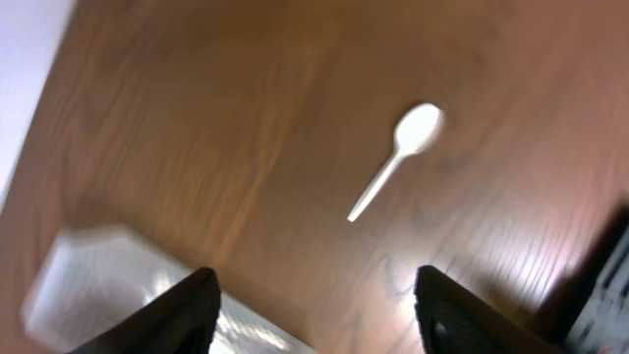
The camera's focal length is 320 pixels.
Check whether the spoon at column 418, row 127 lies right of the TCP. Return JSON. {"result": true}
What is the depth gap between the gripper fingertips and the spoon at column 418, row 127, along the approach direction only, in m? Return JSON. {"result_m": 0.298}
